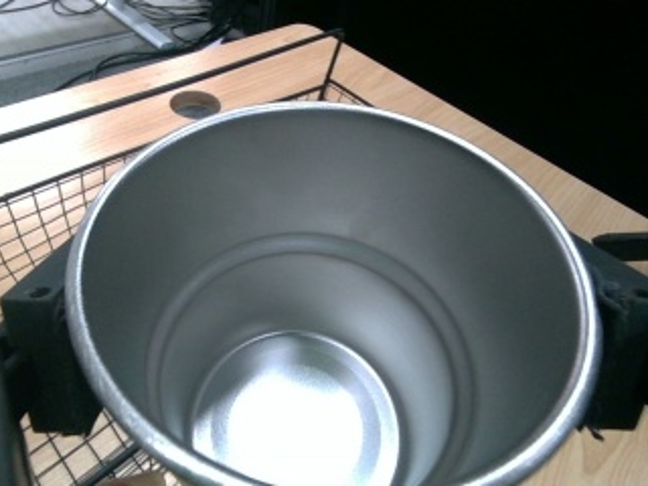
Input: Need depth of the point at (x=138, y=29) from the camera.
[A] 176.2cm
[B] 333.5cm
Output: [A] 176.2cm
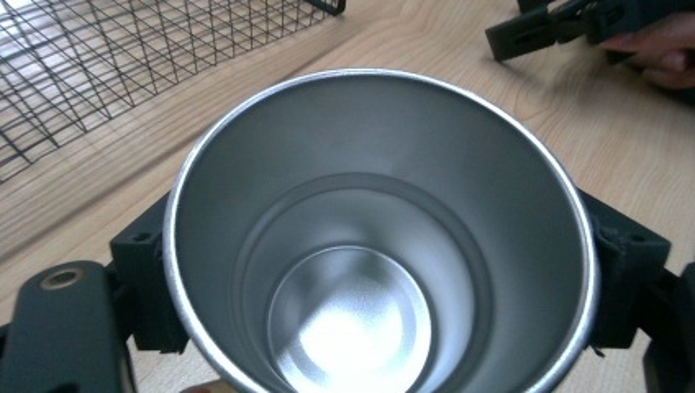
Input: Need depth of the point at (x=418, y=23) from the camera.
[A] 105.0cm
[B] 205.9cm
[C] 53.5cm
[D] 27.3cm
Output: [D] 27.3cm
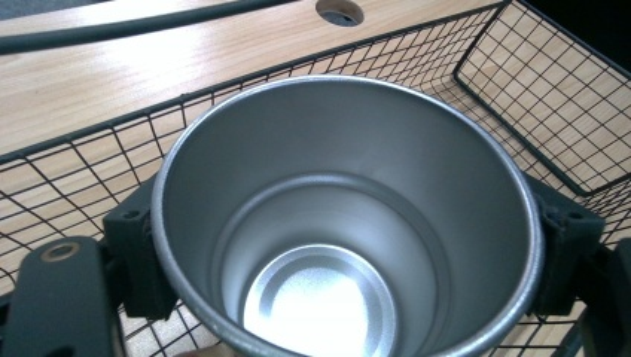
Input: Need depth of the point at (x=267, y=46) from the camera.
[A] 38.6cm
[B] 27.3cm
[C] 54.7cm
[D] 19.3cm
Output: [B] 27.3cm
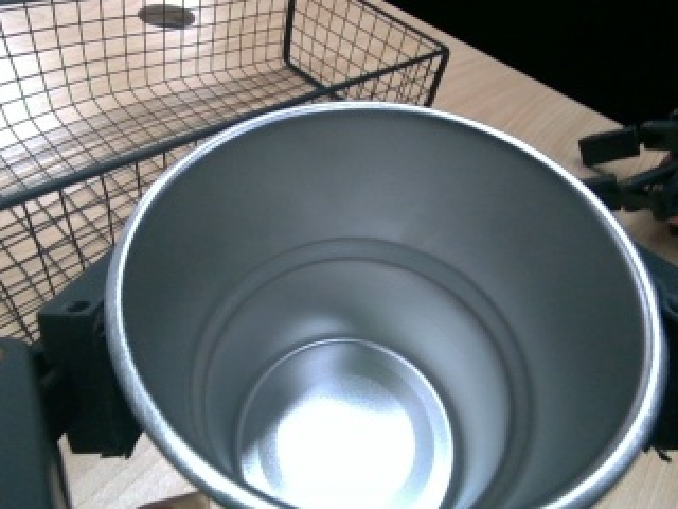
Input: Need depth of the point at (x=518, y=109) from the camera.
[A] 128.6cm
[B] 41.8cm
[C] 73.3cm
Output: [B] 41.8cm
